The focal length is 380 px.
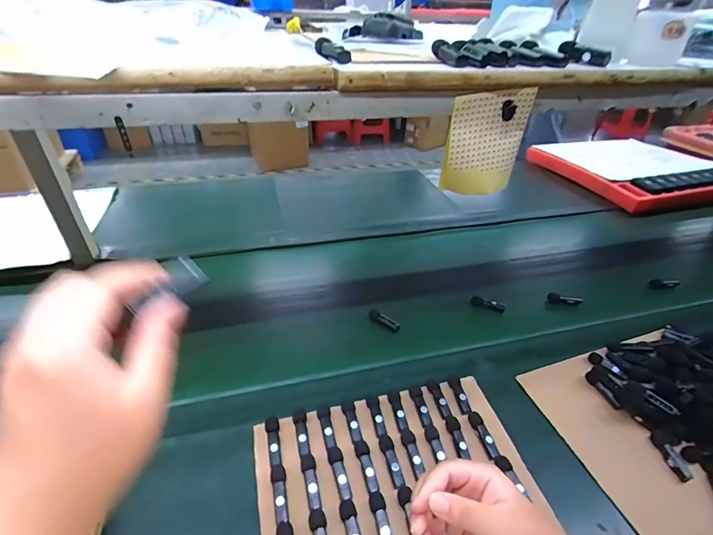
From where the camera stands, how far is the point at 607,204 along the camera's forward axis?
3.711ft

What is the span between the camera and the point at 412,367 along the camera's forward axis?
25.20 inches

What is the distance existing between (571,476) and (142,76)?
0.661m

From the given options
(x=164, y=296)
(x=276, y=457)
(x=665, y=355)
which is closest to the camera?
(x=164, y=296)

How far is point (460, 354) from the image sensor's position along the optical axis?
0.684m

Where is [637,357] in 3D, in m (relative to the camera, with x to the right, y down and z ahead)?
(0.456, 0.146, 0.622)

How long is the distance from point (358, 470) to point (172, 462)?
0.240 meters

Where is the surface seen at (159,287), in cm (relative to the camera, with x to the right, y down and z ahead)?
(-11.5, 1.2, 22.6)

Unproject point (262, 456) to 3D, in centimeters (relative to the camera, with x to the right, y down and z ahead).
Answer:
(-12.3, 24.8, 50.5)

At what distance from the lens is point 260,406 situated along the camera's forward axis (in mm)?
574

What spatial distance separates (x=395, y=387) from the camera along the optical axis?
0.608 meters

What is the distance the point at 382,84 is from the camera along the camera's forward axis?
37.9 centimetres

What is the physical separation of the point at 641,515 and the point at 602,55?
0.564 metres

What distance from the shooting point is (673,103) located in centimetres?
48.6

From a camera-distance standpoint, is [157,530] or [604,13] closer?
[157,530]

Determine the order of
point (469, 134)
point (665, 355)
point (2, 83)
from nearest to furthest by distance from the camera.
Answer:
point (2, 83), point (469, 134), point (665, 355)

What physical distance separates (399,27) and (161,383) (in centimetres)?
48.4

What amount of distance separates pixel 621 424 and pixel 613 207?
28.72 inches

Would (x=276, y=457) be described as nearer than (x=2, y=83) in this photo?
No

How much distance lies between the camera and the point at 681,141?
133.5cm

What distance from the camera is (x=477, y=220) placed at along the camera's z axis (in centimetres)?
105.2

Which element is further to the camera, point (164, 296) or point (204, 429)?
point (204, 429)
